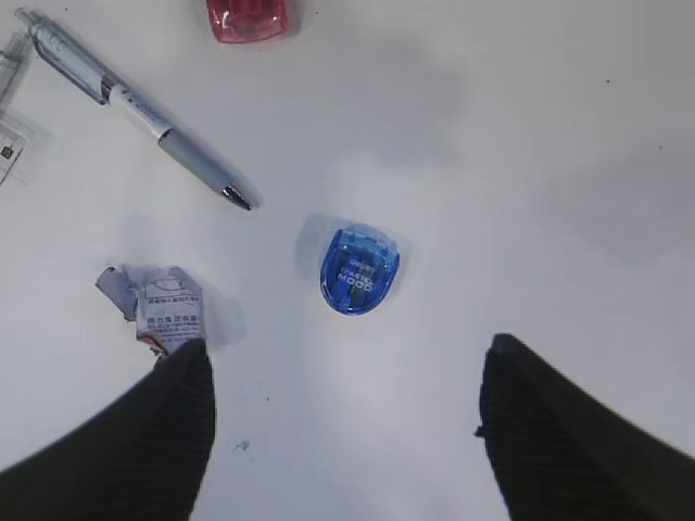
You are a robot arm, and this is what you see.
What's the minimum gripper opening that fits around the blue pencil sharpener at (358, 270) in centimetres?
3.7 cm.
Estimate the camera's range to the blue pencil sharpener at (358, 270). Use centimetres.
26.7 cm.
